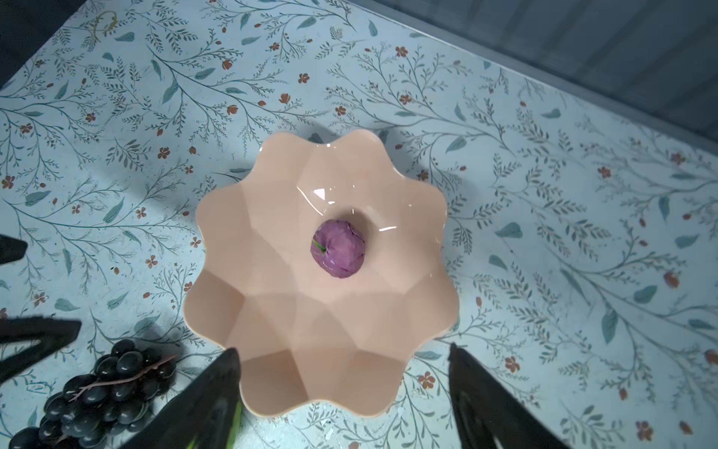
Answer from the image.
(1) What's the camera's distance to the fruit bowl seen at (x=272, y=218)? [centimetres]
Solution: 28.6 cm
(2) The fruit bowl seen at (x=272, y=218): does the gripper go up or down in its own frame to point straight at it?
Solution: Down
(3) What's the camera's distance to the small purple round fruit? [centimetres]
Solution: 24.0 cm
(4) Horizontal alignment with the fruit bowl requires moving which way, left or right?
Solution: Left
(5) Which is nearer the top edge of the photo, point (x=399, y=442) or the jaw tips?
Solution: The jaw tips
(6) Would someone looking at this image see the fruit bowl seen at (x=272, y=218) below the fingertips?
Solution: No
